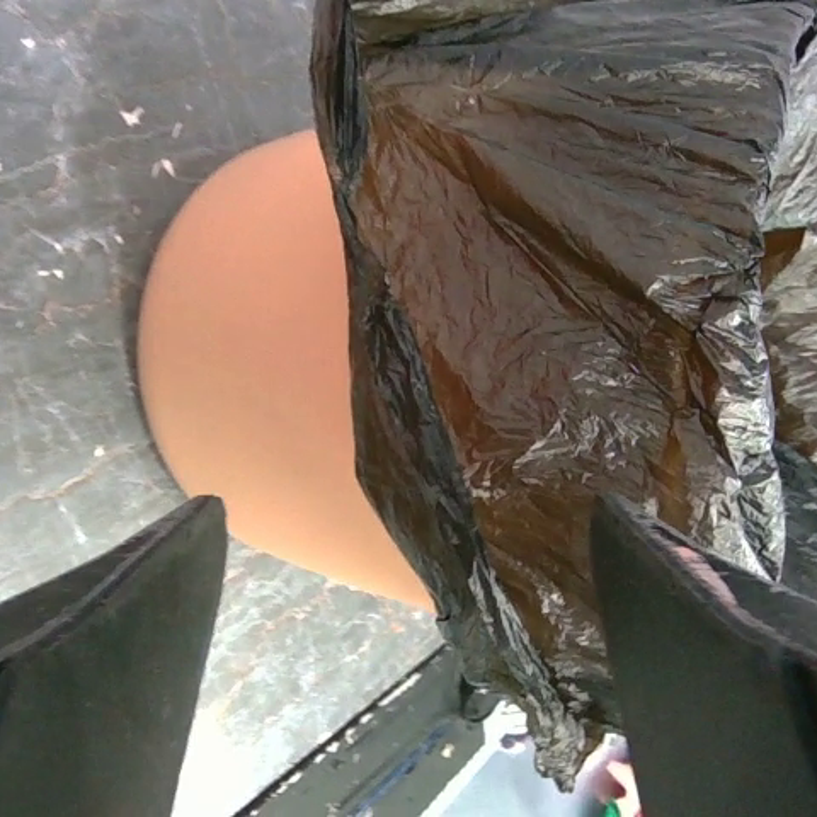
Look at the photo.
(1) what's the side-to-side gap from the fingers to the trash bag at (589, 160)
Use mm. No need to be exact. Digits only. Count right as positive.
Solution: 43
(2) How far ahead of the fingertips, in the direction they point, is the trash bag at (589, 160)? Use mm. No need to be exact. Digits only.
Solution: 71
